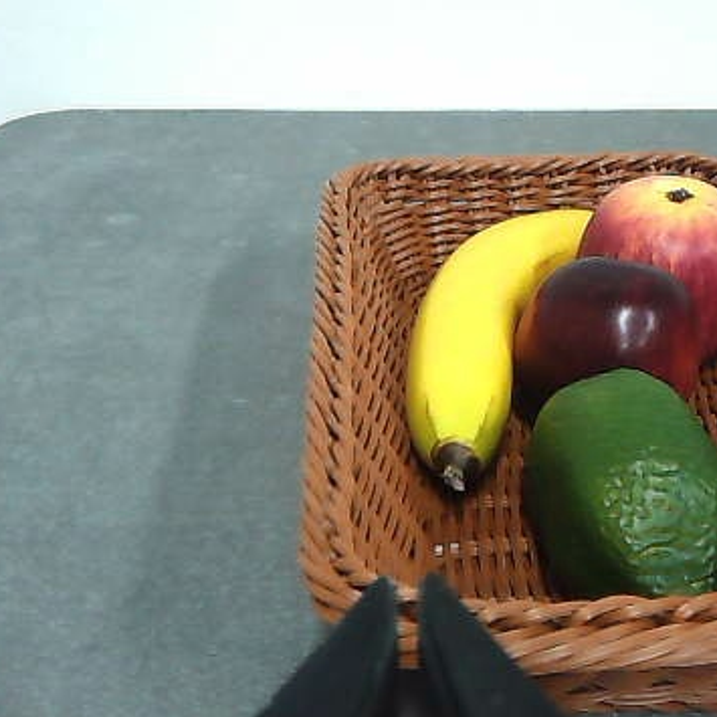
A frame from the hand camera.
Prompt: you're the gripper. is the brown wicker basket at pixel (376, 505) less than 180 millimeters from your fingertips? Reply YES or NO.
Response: YES

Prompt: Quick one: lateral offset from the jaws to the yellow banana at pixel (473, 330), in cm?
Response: Approximately 2 centimeters right.

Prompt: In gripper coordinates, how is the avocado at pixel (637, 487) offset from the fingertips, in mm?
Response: Move 58 millimeters right, 37 millimeters down and 107 millimeters forward.

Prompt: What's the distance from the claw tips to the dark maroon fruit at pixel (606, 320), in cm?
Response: It's 20 centimeters.

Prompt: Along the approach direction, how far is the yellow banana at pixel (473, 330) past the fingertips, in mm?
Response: 205 millimeters along the approach axis.

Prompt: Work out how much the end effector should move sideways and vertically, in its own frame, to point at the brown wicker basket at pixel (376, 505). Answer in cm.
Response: You'd move 1 centimeter left and 5 centimeters down.

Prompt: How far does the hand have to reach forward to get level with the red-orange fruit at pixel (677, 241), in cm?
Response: 23 centimeters more.

